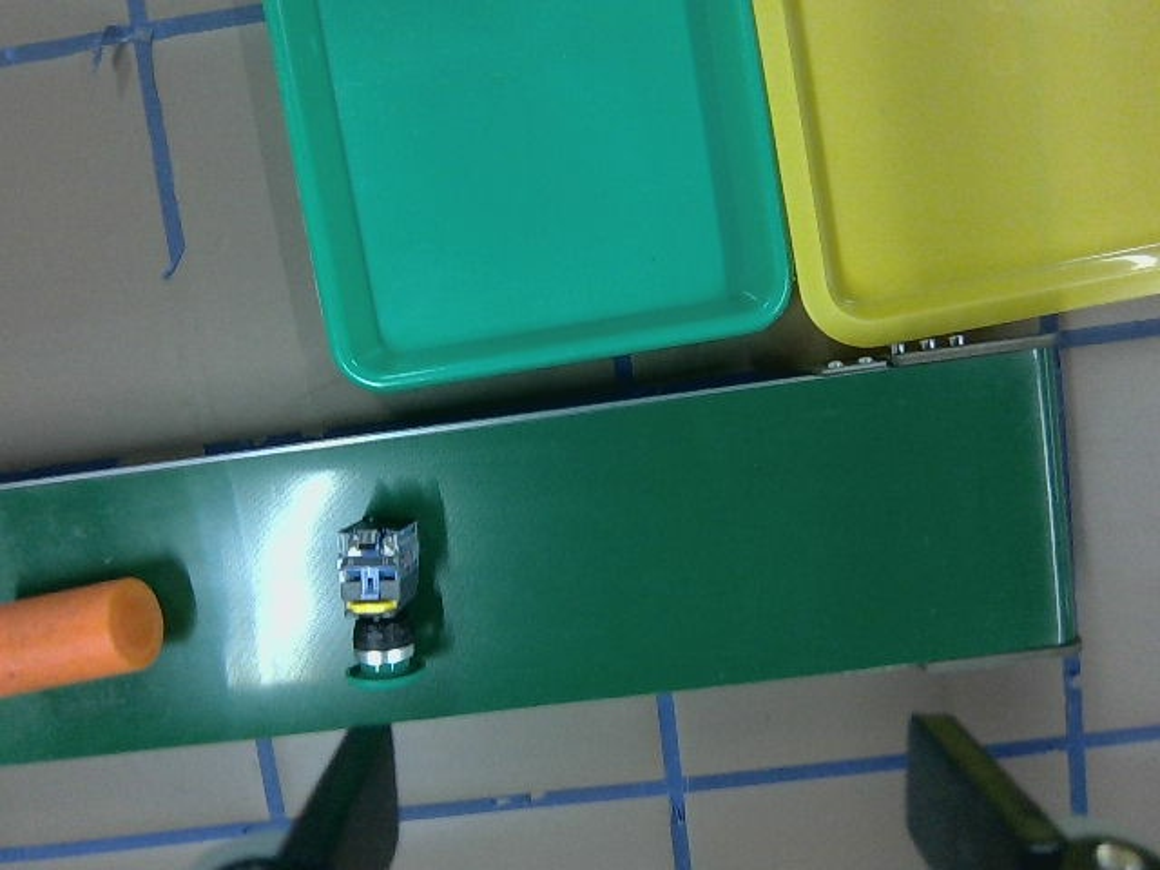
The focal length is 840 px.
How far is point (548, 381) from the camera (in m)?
0.480
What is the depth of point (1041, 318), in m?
0.462
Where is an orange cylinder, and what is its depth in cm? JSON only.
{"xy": [102, 629], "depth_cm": 40.7}
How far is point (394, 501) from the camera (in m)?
0.424
